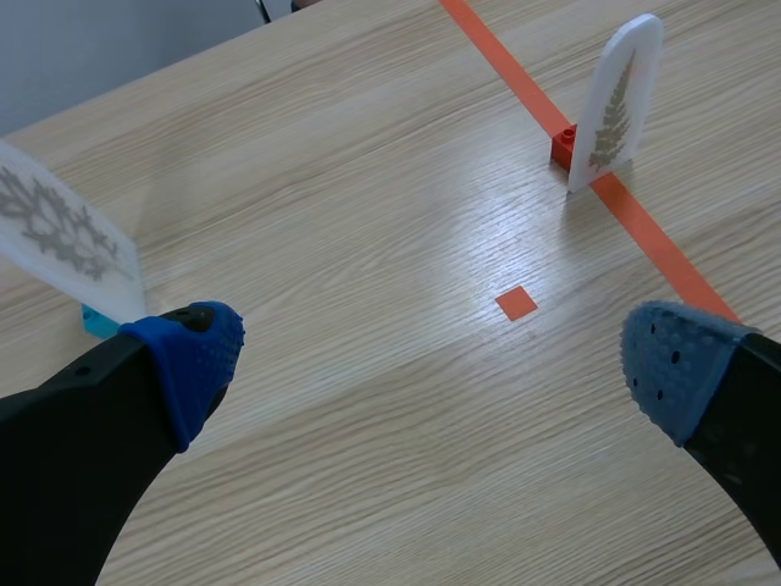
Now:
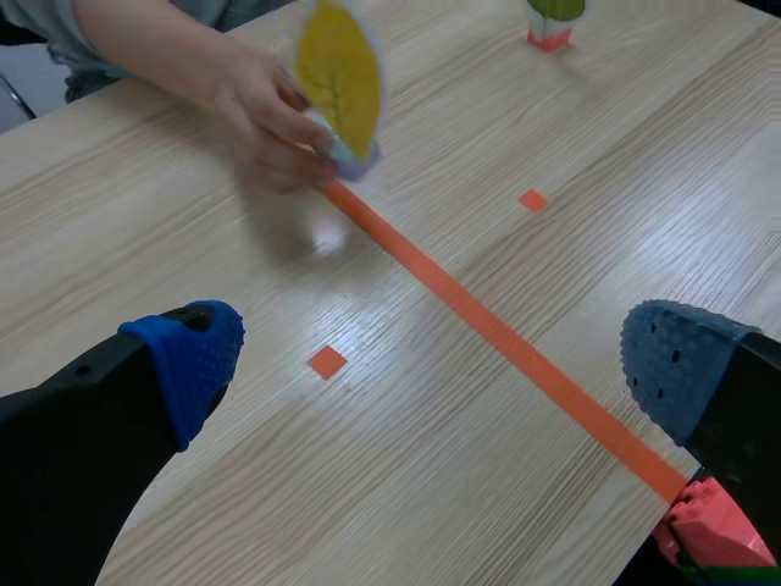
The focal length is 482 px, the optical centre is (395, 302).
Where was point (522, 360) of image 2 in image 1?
hidden
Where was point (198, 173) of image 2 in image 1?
[418, 88]
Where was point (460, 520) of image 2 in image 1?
[628, 502]
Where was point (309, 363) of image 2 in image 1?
[497, 300]
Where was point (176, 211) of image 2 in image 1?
[391, 124]
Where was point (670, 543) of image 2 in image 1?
out of view
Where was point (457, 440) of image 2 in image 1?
[642, 419]
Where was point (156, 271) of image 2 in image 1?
[365, 179]
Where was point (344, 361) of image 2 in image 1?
[535, 307]
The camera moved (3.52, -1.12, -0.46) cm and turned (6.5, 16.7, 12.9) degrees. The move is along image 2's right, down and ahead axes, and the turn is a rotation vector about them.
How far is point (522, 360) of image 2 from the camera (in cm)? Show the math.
Match in image 1: hidden, so can't triangulate
Depth ≈ 32.5 cm
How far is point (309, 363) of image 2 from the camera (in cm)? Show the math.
Match in image 1: (497, 300)
Lens distortion: small
With the camera's turn undone = (497, 300) rotated by (-6.5, -16.7, -12.9) degrees = (359, 348)
Parallax in x = 359 - 309 = 50 px
Pixels from centre = 359 - 395 = -36 px
Depth = (focal length · move right - pixels from centre · move ahead) / parallax = (482 · 3.52 - (-36) · (-0.46)) / 50 = (1696.64 - 16.56) / 50 = 1680.08 / 50 = 33.6 cm
